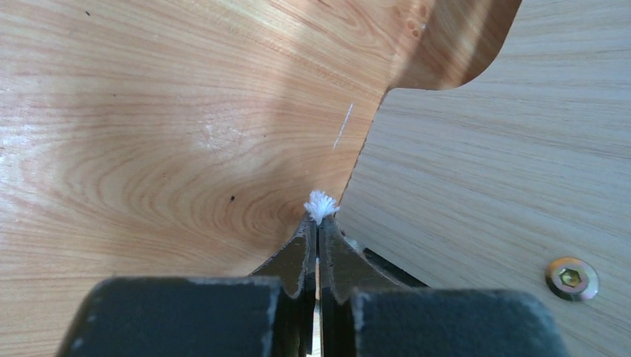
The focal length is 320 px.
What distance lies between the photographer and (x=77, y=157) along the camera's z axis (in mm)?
95

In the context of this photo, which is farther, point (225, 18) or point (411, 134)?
point (411, 134)

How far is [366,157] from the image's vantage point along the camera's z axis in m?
0.15

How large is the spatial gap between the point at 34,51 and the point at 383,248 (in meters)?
0.13

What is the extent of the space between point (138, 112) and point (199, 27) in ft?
0.11

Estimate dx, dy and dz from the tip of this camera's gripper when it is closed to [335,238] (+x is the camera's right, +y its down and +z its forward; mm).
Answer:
(6, 2, -41)

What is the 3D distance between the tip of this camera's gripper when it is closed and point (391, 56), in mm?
87

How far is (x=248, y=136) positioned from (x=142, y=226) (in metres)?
0.05

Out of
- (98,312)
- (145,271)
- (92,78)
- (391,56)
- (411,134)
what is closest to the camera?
(98,312)

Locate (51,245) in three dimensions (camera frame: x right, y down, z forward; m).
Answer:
(-0.083, 0.020, 0.097)

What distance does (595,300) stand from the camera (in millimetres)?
81

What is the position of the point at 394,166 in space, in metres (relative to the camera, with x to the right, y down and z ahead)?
(0.031, -0.007, 0.139)

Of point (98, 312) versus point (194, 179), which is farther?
point (194, 179)

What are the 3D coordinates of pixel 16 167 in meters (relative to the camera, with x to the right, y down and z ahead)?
(-0.084, -0.004, 0.088)

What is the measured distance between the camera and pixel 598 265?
82 mm

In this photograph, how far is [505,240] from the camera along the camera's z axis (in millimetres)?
99

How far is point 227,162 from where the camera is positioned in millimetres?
123

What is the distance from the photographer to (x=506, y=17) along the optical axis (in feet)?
0.63

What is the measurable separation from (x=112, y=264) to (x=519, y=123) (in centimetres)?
14.5

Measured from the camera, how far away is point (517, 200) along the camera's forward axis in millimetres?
100

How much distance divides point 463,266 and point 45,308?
13.6 centimetres

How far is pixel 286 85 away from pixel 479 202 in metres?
0.08

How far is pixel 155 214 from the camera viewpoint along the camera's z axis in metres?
0.11

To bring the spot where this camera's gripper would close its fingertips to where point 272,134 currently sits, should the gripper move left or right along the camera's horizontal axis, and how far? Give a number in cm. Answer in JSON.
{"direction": "left", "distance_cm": 1.8}

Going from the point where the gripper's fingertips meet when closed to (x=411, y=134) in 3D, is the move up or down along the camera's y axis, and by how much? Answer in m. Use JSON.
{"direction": "up", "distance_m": 0.037}

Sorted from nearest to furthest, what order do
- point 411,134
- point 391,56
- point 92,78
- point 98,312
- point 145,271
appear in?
1. point 98,312
2. point 92,78
3. point 145,271
4. point 411,134
5. point 391,56
